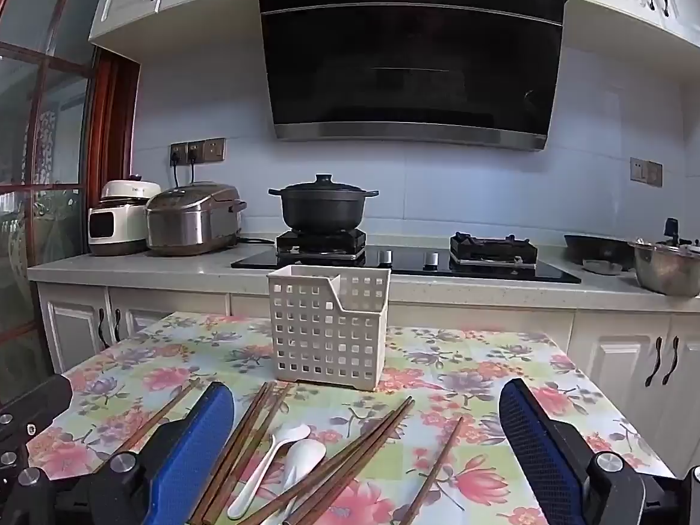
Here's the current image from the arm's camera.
Were the photo printed and hung upside down on a wall, which of the range hood or the rice cooker would be seen nearer the ceiling?
Answer:
The rice cooker
Which way, left or right, would the range hood travel in the picture if someone kicked it straight at the rice cooker?
Answer:
Left
Should a gripper that must stay clear of the range hood avoid moving right from the rice cooker, as seen by the camera?
Answer:
Yes
If arms enter from the left and right edges of the photo and the nearer arm always does the grasp, should the right arm take the steel bowl located at <664, 268>?
Answer:
Yes
